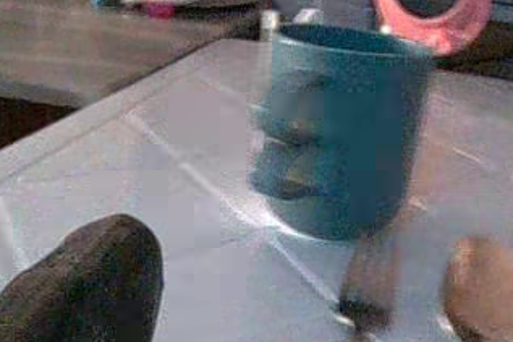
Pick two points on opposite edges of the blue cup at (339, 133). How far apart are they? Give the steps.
Real size ≈ 7.1 cm
Edge pixels: (258, 117), (414, 148)
Size in the image = √((414 − 258)² + (148 − 117)²) = 159 px
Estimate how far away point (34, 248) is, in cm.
25.9
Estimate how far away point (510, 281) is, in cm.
24.1
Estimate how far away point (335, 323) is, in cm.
23.0
